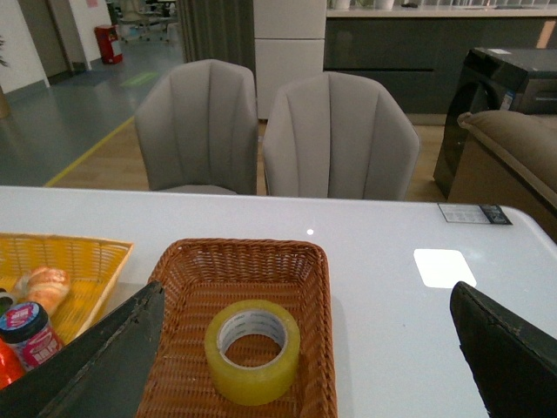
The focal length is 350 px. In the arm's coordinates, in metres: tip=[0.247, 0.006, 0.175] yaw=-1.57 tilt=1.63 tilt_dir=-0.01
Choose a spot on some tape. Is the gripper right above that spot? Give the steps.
Tape: pixel (250, 387)
Going straight down, the gripper lands: below the picture
Error right in the picture ≈ -0.043 m
Error up in the picture ≈ 0.168 m
Picture right, in the arm's axes = (cos(yaw), sin(yaw)) = (cos(-1.57), sin(-1.57)) = (0.001, -1.000)
Picture up, in the arm's axes = (-sin(yaw), cos(yaw)) = (1.000, 0.001)
Move = error right × picture right + error up × picture up = -0.043 × (0.001, -1.000) + 0.168 × (1.000, 0.001) = (0.168, 0.043) m
Goal = tip + move = (0.247, 0.006) + (0.168, 0.043) = (0.415, 0.049) m
Length of the move = √(0.168² + 0.043²) = 0.173 m
Lined up (within 0.02 m)? 0.173 ≥ 0.02, so no
